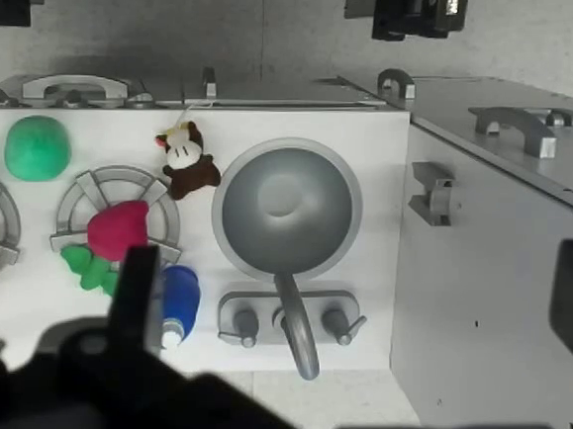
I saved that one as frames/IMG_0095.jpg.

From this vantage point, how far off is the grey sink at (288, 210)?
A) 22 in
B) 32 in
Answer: B
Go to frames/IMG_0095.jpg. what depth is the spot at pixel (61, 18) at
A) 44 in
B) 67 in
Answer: A
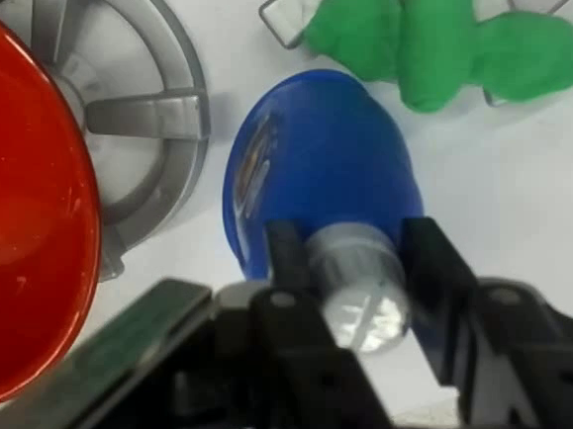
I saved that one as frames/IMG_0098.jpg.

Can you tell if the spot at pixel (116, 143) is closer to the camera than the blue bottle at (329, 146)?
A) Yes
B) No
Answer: B
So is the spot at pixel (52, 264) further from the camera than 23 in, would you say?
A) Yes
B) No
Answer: B
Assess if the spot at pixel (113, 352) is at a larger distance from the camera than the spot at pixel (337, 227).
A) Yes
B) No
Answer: B
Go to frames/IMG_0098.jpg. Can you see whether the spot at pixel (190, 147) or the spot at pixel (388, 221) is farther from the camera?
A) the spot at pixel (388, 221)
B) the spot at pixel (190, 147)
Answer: B
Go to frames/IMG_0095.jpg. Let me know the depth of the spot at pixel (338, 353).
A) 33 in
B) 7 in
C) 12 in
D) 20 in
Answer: A
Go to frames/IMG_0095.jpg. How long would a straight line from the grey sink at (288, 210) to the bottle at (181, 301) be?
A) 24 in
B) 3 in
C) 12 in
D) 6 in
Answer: D
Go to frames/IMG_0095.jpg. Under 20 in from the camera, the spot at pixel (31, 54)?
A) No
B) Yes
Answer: A
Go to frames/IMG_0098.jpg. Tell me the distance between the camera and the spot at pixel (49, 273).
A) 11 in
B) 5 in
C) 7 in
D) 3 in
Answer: A
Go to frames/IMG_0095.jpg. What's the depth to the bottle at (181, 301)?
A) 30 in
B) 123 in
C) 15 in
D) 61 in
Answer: A
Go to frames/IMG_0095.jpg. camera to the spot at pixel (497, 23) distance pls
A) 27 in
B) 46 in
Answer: B
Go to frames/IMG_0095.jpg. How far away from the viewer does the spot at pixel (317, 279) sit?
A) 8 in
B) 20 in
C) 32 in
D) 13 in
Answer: C
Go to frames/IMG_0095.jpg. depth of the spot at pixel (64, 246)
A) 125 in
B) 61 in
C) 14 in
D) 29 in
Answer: D
